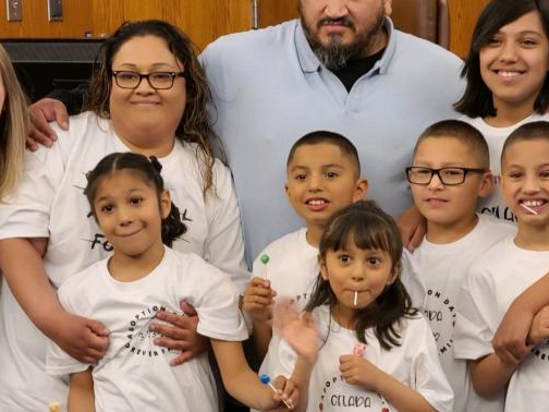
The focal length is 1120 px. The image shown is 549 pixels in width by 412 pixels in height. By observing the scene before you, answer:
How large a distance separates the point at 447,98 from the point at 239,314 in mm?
797

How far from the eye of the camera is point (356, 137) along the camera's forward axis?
8.79 ft

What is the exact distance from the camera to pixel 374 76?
275 centimetres

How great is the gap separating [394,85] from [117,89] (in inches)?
27.0

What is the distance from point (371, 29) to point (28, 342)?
1.09 m

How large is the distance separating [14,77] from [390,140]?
0.88 metres

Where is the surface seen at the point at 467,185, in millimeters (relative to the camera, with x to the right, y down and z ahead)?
(409, -43, 2361)

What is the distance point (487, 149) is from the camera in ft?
7.83

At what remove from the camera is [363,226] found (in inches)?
86.8

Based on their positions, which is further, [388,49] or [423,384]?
[388,49]

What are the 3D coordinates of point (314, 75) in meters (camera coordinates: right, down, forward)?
(0.10, -0.32, 2.75)

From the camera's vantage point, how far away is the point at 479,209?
8.32 ft

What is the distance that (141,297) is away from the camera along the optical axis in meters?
2.32

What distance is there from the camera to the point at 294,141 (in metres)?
2.67

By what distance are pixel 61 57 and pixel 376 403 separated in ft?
5.50

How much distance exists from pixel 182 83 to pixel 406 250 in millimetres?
623

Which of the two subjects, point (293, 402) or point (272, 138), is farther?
point (272, 138)

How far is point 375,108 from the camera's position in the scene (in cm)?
270

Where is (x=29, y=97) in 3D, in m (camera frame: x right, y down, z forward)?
(-0.66, -0.29, 3.09)

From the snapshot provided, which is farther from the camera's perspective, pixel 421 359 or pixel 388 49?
pixel 388 49

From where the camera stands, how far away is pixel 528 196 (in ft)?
7.43
